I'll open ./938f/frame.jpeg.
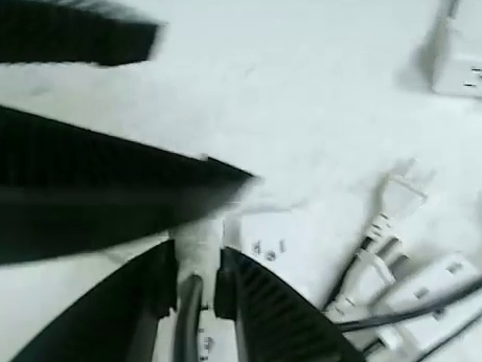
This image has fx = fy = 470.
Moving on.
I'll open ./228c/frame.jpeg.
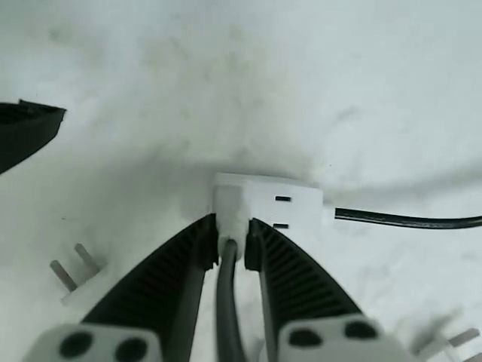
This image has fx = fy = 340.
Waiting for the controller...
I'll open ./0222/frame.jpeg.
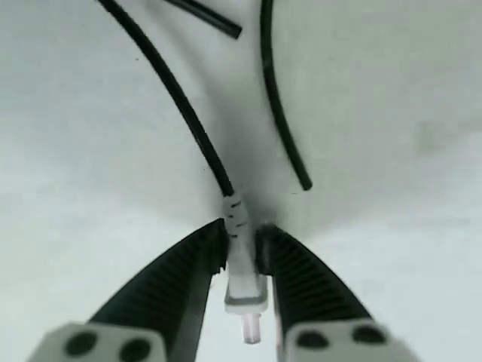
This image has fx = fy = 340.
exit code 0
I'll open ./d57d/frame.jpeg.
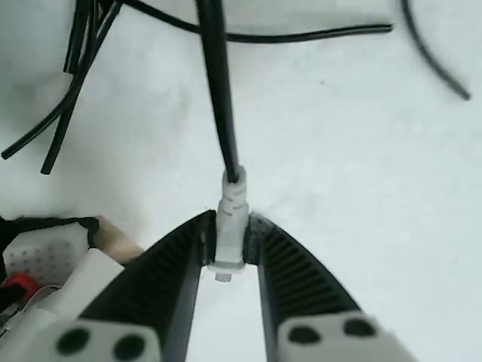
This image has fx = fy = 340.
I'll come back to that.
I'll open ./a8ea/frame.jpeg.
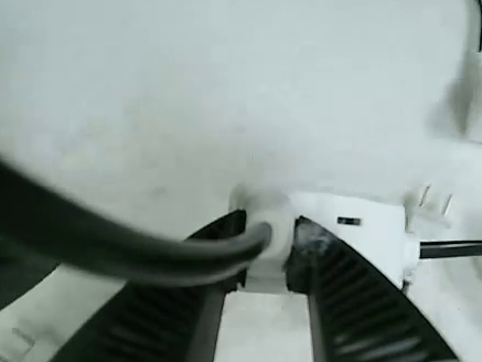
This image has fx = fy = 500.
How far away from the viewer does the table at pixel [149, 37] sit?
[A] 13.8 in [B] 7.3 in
[A]
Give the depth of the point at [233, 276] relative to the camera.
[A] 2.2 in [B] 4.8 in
[B]
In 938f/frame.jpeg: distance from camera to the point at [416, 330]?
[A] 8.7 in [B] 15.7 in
[A]
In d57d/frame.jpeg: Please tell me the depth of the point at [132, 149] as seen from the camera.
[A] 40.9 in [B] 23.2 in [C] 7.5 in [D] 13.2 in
[C]
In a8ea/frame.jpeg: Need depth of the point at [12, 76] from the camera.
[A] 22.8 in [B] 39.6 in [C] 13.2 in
[C]
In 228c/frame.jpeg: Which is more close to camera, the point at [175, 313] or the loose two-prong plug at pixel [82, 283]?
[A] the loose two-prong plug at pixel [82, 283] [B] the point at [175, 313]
[B]
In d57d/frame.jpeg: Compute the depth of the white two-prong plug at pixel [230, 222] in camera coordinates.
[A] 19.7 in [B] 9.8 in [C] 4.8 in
[C]
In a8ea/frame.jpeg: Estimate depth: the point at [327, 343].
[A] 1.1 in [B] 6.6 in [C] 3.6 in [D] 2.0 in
[C]
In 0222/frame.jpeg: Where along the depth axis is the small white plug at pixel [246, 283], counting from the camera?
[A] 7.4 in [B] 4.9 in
[B]
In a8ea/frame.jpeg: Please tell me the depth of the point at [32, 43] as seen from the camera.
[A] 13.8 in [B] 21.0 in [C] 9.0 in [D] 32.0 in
[A]
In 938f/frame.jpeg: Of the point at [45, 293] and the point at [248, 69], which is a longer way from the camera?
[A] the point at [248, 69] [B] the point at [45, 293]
[A]
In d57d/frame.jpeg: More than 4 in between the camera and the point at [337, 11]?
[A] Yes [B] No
[A]
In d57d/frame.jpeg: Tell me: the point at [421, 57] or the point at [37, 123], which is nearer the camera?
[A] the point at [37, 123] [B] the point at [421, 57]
[B]
